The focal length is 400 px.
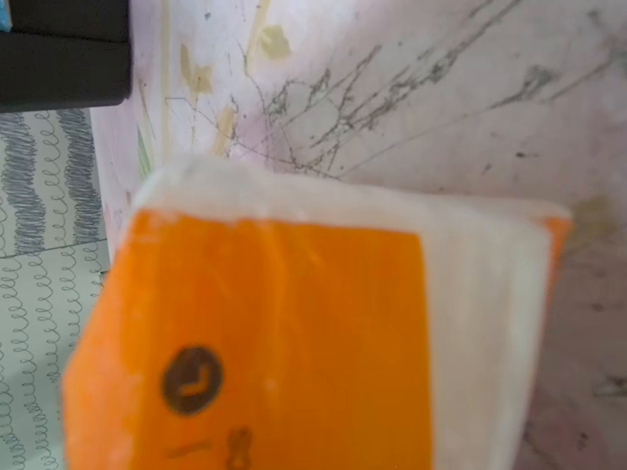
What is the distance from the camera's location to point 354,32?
0.398 ft

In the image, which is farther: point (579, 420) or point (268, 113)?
point (268, 113)

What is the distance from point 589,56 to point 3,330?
555mm

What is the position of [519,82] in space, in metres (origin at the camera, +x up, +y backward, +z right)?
(0.031, -0.088, 0.045)

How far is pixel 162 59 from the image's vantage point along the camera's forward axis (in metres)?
0.233

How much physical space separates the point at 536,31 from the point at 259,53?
0.106m

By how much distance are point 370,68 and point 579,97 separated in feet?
0.187

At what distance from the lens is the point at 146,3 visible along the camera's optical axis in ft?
0.780

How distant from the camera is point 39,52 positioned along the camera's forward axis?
0.758 ft

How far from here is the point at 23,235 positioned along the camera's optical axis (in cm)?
42.6

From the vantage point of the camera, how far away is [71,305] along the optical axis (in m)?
0.477

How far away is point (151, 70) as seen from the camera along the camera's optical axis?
0.819 ft

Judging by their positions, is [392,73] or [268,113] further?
[268,113]

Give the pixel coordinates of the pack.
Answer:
(271, 389)

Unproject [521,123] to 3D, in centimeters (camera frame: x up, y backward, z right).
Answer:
(2.3, -8.9, 4.6)

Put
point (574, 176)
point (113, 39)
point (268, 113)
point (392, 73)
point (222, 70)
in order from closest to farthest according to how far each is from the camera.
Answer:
point (574, 176) → point (392, 73) → point (268, 113) → point (222, 70) → point (113, 39)

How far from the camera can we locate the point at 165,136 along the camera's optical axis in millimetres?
251

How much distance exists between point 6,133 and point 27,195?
0.199 feet
